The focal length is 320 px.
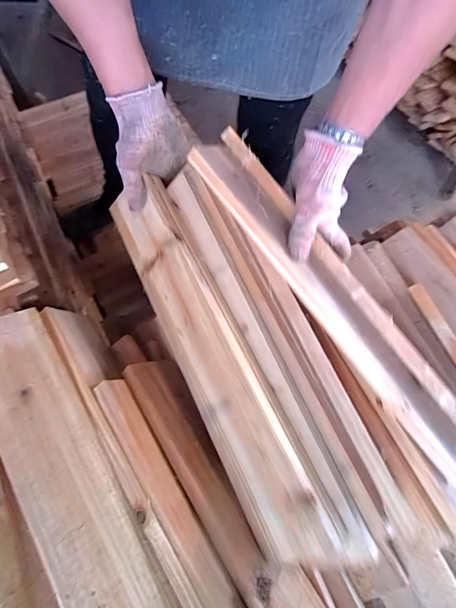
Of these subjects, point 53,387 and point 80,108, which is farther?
point 80,108

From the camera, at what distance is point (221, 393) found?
36.8cm

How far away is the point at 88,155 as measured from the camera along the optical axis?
108.1 centimetres

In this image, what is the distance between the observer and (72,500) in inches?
12.30

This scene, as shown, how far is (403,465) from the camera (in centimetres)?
37.1

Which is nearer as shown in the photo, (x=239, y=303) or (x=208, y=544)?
(x=208, y=544)

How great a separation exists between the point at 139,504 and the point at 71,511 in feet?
0.202

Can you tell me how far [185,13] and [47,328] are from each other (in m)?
0.462

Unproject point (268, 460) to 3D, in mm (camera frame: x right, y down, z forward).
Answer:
(42, 161, 333)

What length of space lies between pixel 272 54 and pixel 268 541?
58.7 cm

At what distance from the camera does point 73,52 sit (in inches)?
66.27

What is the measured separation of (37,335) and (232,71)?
44.3 cm

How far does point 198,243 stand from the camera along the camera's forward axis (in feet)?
1.441

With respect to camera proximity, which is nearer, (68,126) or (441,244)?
(441,244)

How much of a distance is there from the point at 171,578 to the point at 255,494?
0.347 ft

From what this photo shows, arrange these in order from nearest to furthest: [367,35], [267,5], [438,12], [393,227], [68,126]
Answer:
1. [438,12]
2. [367,35]
3. [267,5]
4. [393,227]
5. [68,126]

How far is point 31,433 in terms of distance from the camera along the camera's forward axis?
1.075 feet

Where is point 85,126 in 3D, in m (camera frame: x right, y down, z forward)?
(-0.494, -0.619, 1.128)

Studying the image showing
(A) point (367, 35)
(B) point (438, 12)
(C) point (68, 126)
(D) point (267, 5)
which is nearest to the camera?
(B) point (438, 12)

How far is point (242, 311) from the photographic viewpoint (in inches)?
15.57

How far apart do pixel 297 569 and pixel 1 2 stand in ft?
7.555

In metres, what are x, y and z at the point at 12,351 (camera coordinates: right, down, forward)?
(-0.240, 0.053, 0.361)

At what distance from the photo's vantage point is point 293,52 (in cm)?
42.7
